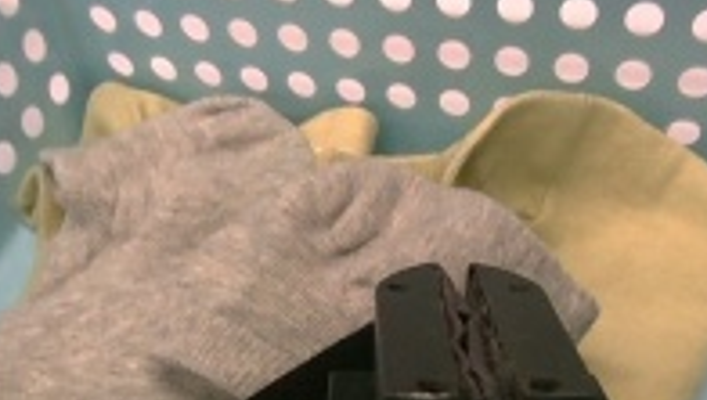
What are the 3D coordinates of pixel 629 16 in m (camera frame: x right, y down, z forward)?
(0.063, -0.042, 0.182)

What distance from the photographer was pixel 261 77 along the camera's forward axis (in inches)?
9.12

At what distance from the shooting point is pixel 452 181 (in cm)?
17.4

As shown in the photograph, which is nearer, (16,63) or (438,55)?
(438,55)

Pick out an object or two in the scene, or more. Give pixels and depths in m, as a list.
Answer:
- yellow-green sock (651, 210): 0.192 m

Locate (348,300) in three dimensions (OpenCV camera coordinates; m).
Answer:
(-0.001, 0.020, 0.154)

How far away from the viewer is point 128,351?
171 mm

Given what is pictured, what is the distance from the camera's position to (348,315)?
152 millimetres

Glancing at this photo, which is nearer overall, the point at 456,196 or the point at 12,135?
the point at 456,196

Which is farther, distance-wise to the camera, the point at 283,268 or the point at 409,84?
the point at 409,84

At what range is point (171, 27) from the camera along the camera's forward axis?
0.755 ft

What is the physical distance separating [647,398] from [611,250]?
0.041m

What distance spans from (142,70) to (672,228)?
0.522 feet

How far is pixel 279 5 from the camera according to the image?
0.213 meters

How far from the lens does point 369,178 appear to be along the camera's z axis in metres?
0.174

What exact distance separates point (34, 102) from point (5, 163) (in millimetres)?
21

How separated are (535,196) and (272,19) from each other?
8.4 centimetres

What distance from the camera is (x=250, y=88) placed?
23.6 centimetres
